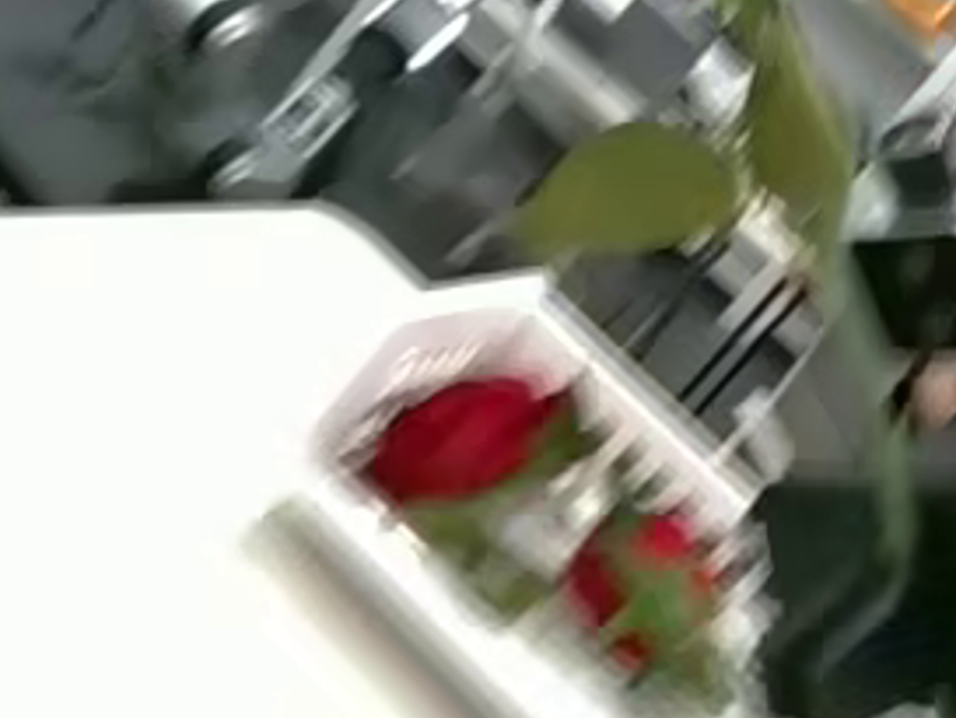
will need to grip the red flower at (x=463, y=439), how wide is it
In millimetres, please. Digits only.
62
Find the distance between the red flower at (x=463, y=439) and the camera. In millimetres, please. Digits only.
748
